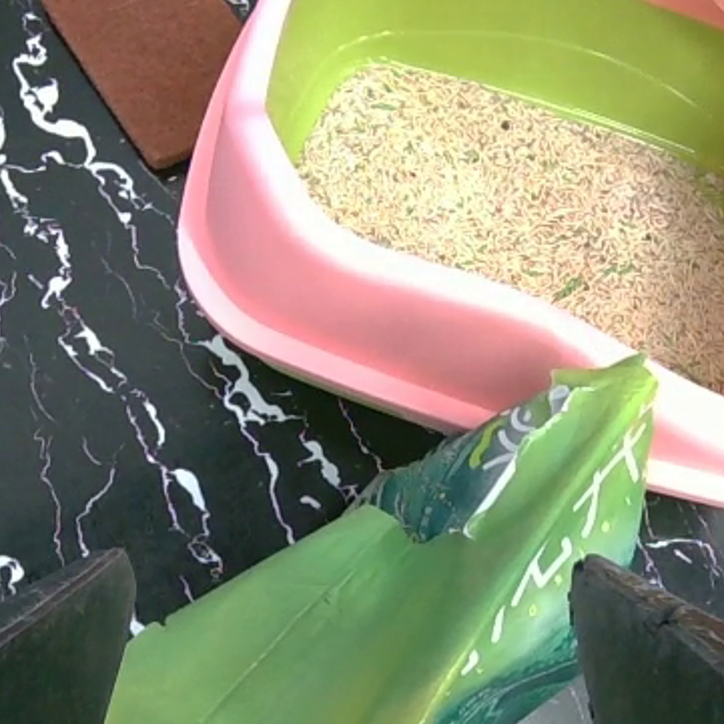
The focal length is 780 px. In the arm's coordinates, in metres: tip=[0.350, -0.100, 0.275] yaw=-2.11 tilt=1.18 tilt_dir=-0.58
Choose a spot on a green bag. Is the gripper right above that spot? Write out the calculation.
Green bag: pixel (374, 682)
Going straight down, the gripper lands at: (317, 626)
Offset right in the picture ≈ 0.014 m
Offset up in the picture ≈ -0.017 m
Picture right, in the arm's axes = (cos(yaw), sin(yaw)) = (cos(-2.11), sin(-2.11)) = (-0.513, -0.858)
Picture up, in the arm's axes = (-sin(yaw), cos(yaw)) = (0.858, -0.513)
Move = offset right × picture right + offset up × picture up = 0.014 × (-0.513, -0.858) + (-0.017) × (0.858, -0.513) = (-0.022, -0.003) m
Target = tip + move = (0.350, -0.100) + (-0.022, -0.003) = (0.328, -0.103) m
Length of the move = √((-0.022)² + (-0.003)²) = 0.022 m
Lined up (within 0.02 m)? 0.022 ≥ 0.02, so no
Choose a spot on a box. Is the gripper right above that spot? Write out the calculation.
Box: pixel (313, 301)
Going straight down, the gripper lands at: (317, 626)
Offset right in the picture ≈ -0.003 m
Offset up in the picture ≈ 0.141 m
Picture right, in the arm's axes = (cos(yaw), sin(yaw)) = (cos(-2.11), sin(-2.11)) = (-0.513, -0.858)
Picture up, in the arm's axes = (-sin(yaw), cos(yaw)) = (0.858, -0.513)
Move = offset right × picture right + offset up × picture up = -0.003 × (-0.513, -0.858) + 0.141 × (0.858, -0.513) = (0.123, -0.070) m
Target = tip + move = (0.350, -0.100) + (0.123, -0.070) = (0.473, -0.170) m
Length of the move = √(0.123² + (-0.070)²) = 0.142 m
Lined up (within 0.02 m)? 0.142 ≥ 0.02, so no
